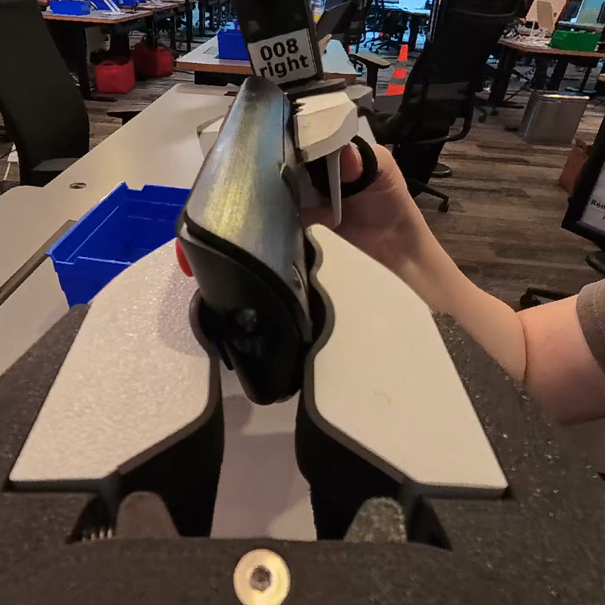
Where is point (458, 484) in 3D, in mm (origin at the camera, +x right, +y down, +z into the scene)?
(21, 24, 68)

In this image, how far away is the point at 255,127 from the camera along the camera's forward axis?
117 millimetres

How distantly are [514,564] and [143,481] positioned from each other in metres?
0.048

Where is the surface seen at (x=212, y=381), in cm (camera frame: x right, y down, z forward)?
(-1.6, 1.3, 7.8)

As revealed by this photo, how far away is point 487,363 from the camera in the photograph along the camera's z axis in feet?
0.287

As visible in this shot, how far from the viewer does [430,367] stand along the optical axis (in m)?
0.085

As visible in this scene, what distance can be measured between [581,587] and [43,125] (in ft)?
5.176

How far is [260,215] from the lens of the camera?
0.087m

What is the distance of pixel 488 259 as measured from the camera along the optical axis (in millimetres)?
2262

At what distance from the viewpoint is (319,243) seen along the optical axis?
0.382ft

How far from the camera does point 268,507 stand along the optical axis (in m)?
0.388

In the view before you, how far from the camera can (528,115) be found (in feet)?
13.193

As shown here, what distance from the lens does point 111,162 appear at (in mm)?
1037

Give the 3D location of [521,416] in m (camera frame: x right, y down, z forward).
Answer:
(0.034, 0.017, 0.079)
